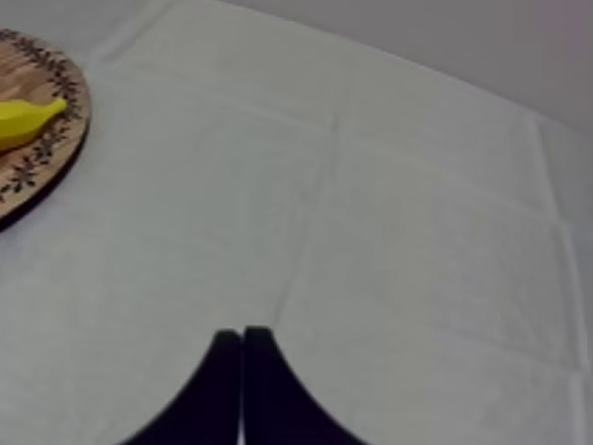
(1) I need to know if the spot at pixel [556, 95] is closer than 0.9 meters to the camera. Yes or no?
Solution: Yes.
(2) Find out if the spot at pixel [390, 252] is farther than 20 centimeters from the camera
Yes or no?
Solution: Yes.
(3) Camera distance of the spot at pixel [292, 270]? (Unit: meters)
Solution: ~0.35 meters.
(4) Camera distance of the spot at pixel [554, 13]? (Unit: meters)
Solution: ~0.55 meters.
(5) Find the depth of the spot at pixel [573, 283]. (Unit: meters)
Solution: ~0.41 meters.
